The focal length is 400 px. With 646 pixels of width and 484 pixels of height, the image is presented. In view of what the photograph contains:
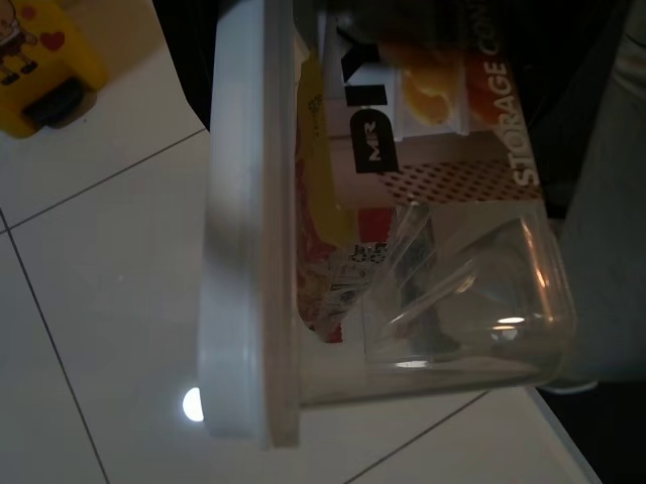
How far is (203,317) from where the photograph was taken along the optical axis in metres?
0.060

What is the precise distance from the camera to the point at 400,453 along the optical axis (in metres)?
0.502

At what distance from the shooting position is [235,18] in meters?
0.062

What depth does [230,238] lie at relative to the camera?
2.44 inches

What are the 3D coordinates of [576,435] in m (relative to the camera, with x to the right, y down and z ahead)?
(0.323, 0.239, 0.506)

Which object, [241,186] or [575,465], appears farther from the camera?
[575,465]

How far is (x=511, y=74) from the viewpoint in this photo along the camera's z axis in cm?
6.8

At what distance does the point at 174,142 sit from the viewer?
0.661 metres

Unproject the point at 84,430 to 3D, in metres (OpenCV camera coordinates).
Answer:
(-0.316, 0.240, 0.522)

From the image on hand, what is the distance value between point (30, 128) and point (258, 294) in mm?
833

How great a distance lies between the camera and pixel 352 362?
0.312 feet

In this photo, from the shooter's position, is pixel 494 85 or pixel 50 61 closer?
pixel 494 85

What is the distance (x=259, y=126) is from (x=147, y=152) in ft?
2.231

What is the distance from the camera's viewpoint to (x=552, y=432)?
0.507m

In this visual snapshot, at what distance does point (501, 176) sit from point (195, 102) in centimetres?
5.8

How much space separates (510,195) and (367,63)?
0.105 feet

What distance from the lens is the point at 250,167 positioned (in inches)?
2.43

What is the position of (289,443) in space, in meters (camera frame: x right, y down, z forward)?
(-0.006, 0.032, 0.064)

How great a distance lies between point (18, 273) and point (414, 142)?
2.326 ft
